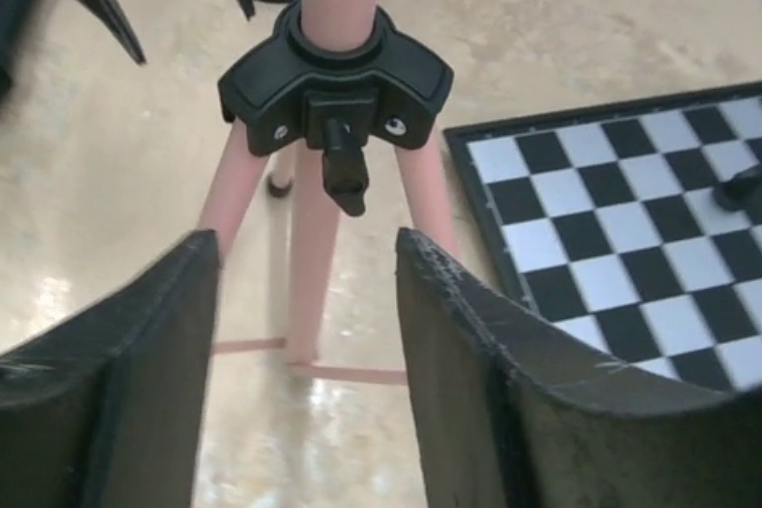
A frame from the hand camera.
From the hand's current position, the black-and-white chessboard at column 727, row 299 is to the right.
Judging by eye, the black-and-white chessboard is 46.3 centimetres from the camera.
